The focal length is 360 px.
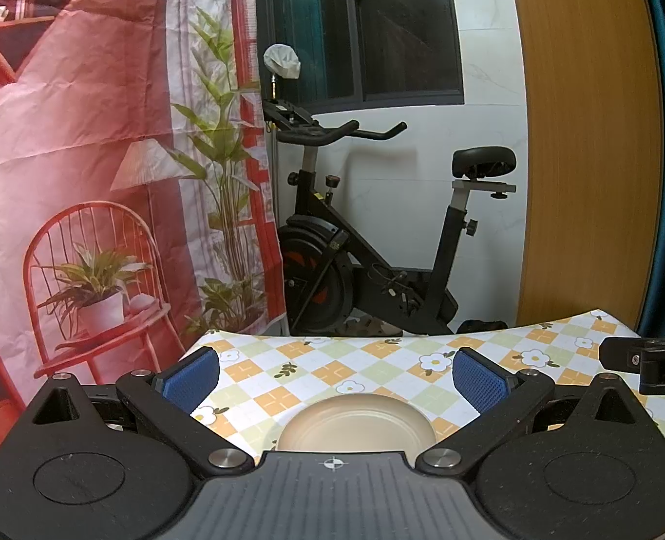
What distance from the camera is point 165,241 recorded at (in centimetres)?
95.2

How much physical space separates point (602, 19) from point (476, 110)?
0.738m

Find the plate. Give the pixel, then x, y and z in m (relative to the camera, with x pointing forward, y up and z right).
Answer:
(357,426), at (0.451, -0.208, 0.033)

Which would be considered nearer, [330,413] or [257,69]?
[330,413]

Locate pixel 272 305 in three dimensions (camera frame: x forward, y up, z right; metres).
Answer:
(1.354, -0.132, -0.227)

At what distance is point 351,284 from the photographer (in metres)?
1.377

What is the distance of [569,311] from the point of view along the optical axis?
0.695 metres

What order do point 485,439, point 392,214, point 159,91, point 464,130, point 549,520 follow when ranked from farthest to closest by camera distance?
point 392,214 → point 464,130 → point 159,91 → point 485,439 → point 549,520

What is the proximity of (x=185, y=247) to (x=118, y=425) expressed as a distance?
3.295 ft

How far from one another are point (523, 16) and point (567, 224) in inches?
17.63

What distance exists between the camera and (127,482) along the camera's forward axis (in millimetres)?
47

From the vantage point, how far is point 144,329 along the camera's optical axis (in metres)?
0.917

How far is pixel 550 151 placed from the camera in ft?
2.014

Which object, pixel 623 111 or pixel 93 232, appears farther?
pixel 93 232

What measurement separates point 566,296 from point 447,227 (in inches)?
18.98

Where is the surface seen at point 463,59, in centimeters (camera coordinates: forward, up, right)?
(112.2, 77.7, 48.1)

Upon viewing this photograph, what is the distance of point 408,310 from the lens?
1239 mm

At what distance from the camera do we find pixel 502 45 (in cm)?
102.0
